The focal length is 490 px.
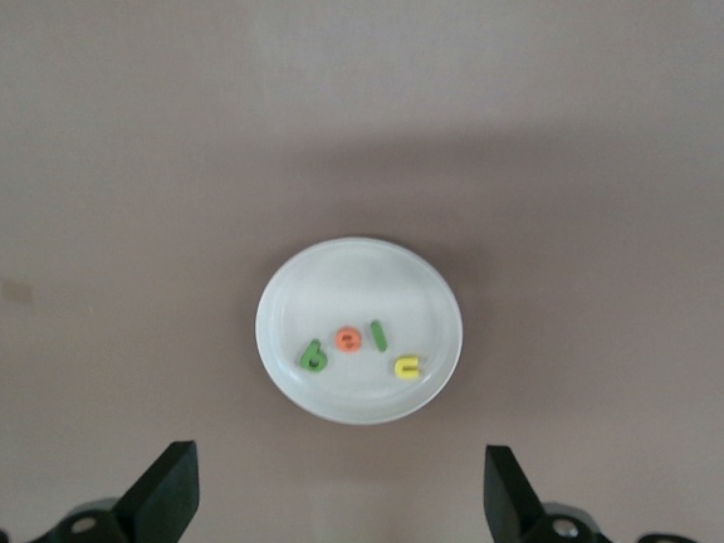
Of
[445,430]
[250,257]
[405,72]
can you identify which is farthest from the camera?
[445,430]

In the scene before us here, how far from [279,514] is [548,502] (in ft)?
1.046

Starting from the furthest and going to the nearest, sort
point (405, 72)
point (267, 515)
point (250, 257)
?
point (267, 515) > point (250, 257) > point (405, 72)

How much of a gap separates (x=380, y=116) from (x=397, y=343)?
220mm

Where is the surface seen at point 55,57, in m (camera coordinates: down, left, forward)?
(-0.185, 0.264, 0.427)

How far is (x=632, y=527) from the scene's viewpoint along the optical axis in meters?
0.555

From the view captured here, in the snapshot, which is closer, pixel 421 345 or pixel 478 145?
pixel 478 145

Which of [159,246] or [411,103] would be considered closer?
[411,103]

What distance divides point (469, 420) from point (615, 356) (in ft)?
0.540

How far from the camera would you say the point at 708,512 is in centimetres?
54.0

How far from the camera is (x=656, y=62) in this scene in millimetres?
393

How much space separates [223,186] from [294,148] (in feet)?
0.252

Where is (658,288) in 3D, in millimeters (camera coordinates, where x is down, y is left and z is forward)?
(16, -286, 458)

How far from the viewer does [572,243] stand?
0.449 metres

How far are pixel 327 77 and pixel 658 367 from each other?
43.1 centimetres

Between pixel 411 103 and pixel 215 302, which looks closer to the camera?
pixel 411 103

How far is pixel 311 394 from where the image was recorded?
0.508 m

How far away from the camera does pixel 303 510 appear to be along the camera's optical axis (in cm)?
58.2

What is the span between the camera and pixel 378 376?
0.505 m

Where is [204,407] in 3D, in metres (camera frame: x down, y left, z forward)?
(0.151, 0.174, 0.540)

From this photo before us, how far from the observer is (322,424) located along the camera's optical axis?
0.537 m

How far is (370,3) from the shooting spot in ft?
1.297

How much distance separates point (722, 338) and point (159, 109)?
0.580 metres
